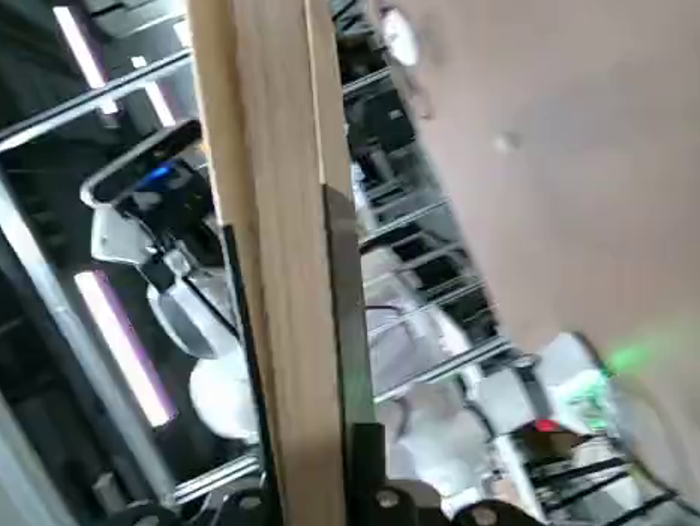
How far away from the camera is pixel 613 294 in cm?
90.3

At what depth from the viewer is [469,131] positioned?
1.24m

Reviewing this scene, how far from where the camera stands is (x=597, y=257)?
89.5 cm

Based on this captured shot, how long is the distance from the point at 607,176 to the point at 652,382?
0.37 metres

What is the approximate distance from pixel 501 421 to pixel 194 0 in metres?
1.13

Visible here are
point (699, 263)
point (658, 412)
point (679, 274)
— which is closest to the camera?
point (699, 263)

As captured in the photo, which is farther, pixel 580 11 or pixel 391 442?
pixel 391 442

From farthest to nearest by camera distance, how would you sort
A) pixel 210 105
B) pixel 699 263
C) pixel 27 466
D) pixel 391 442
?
pixel 27 466 > pixel 391 442 > pixel 699 263 > pixel 210 105

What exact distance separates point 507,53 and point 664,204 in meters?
0.37

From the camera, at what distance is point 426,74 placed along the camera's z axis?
1362mm

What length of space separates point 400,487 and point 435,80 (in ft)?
4.26

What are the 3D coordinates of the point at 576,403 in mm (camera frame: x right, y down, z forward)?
(431, 268, 1098)

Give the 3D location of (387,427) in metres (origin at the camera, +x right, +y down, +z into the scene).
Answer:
(0.075, 0.325, 1.155)

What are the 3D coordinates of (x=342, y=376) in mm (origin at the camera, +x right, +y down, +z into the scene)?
(-1, 21, 108)

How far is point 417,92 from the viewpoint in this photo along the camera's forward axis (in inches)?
60.43

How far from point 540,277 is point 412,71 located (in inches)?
24.65

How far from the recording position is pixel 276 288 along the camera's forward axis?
103mm

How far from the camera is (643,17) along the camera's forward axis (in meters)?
0.54

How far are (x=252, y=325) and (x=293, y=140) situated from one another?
3.3cm

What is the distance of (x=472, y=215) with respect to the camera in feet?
5.10

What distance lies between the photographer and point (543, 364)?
3.733 ft

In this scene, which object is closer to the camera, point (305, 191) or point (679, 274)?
point (305, 191)

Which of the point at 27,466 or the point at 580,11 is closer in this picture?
the point at 580,11
